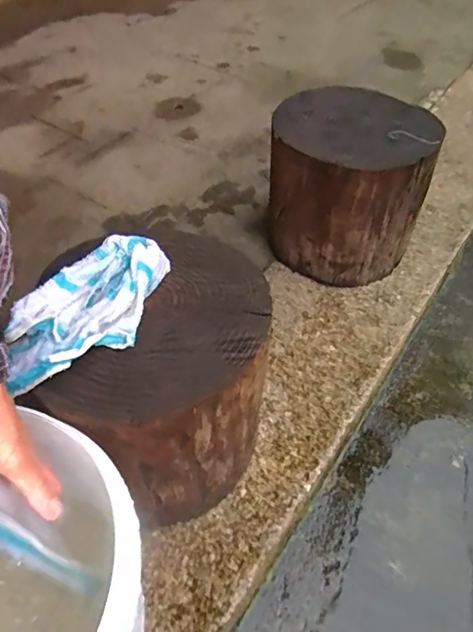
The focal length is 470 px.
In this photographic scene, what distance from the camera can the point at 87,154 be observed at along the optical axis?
1.28 meters

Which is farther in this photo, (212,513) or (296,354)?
(296,354)

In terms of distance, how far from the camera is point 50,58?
1.72 metres

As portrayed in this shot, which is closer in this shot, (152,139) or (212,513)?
(212,513)

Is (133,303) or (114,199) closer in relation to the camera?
(133,303)

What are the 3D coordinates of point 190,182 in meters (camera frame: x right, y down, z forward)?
(-0.109, -0.314, 1.108)

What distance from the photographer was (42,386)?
1.355ft

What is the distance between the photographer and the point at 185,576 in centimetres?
54.6

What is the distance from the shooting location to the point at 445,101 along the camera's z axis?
164.6 centimetres

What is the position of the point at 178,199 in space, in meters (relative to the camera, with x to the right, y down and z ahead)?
(-0.129, -0.260, 1.049)

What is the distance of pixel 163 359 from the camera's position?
0.44 meters

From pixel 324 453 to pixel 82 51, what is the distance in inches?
70.46

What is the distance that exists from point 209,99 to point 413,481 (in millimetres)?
1299

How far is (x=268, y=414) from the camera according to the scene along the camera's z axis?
686 millimetres

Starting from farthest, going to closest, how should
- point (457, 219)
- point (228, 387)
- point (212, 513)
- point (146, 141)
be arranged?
point (146, 141), point (457, 219), point (212, 513), point (228, 387)

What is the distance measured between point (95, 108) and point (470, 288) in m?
1.21

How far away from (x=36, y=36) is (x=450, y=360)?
6.208 feet

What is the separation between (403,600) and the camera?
617 mm

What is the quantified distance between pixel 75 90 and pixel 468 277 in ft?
4.25

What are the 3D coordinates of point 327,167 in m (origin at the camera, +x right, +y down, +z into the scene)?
(0.136, -0.222, 0.703)

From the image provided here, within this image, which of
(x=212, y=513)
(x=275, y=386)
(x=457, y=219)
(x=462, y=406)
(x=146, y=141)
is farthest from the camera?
(x=146, y=141)

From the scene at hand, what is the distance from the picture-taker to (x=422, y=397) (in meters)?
0.83

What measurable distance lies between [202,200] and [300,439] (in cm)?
60.0
